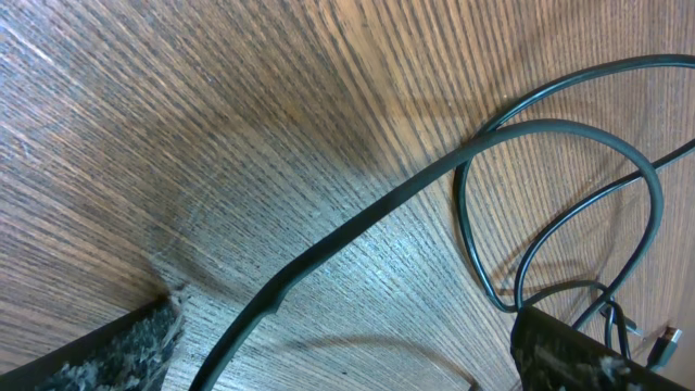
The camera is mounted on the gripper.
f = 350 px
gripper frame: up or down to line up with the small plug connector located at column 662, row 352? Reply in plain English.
For pointing at the small plug connector located at column 662, row 352, the required vertical shift in gripper coordinates is down.

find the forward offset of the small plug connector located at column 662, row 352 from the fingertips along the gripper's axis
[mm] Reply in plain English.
To be level with the small plug connector located at column 662, row 352, the gripper must still advance 155 millimetres.

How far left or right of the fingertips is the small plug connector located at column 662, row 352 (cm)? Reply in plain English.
The sideways correction needed to align the end effector with the small plug connector located at column 662, row 352 is 28.9 centimetres right.

